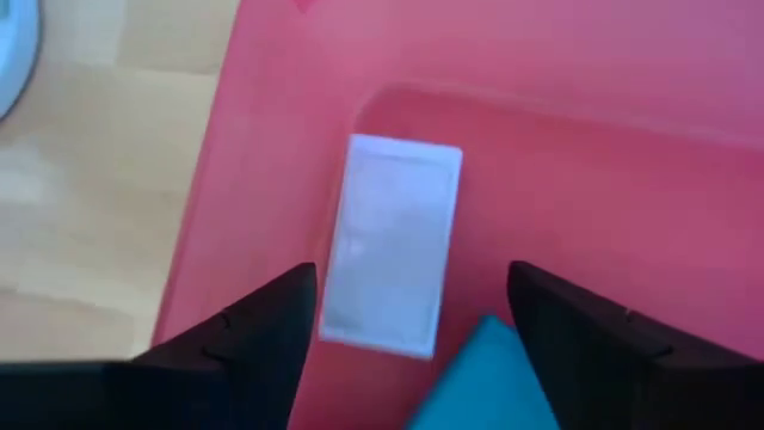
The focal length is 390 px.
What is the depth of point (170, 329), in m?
0.14
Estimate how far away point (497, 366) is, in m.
0.11
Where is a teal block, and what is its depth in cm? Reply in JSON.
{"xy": [490, 376], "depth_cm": 10.9}
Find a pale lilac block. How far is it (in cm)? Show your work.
Pixel: (394, 244)
Edge pixels: (375, 349), (406, 140)
Size in the image = √((406 - 375)² + (349 - 140)²) = 211 px
Actual size ≈ 6.3 cm
Depth = focal length · actual size / size in the image = 390 · 6.3 / 211 = 11.6 cm
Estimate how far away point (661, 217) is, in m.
0.12
